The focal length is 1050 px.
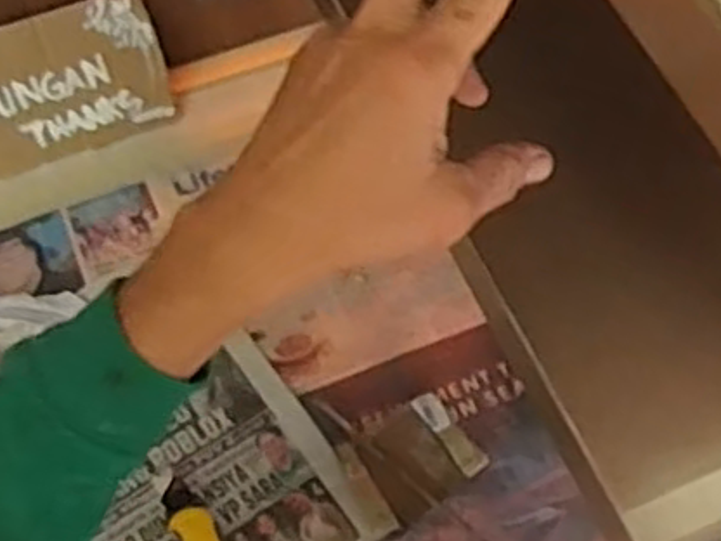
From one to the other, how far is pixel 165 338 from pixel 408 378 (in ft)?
1.465

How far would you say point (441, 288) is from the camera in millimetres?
843

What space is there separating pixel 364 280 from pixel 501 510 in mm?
220

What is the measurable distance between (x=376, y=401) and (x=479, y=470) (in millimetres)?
97

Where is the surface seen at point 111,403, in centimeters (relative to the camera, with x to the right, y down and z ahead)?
(-9.0, 4.8, 38.2)

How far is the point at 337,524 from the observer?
2.477 ft

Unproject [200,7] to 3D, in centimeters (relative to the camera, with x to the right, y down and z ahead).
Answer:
(-13.5, -22.1, 91.5)

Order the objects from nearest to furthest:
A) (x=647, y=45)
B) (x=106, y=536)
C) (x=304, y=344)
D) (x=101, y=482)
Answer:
(x=647, y=45) → (x=101, y=482) → (x=106, y=536) → (x=304, y=344)

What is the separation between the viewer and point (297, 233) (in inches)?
14.33

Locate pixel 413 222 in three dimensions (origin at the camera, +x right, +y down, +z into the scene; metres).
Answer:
(0.019, -0.017, 0.369)

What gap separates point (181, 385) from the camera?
401 mm

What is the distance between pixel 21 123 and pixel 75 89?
0.053 metres

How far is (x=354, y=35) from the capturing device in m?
0.368

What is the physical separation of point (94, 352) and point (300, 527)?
16.05 inches

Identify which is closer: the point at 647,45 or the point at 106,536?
the point at 647,45

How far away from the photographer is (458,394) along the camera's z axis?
802 millimetres

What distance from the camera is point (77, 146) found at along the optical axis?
91.8cm

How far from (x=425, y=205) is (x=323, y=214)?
3.6 centimetres

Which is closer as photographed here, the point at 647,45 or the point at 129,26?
the point at 647,45

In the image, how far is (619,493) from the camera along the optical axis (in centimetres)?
52.3

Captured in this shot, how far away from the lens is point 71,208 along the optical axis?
0.891 m

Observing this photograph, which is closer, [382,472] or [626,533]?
[626,533]

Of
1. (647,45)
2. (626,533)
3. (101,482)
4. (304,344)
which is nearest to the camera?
(647,45)
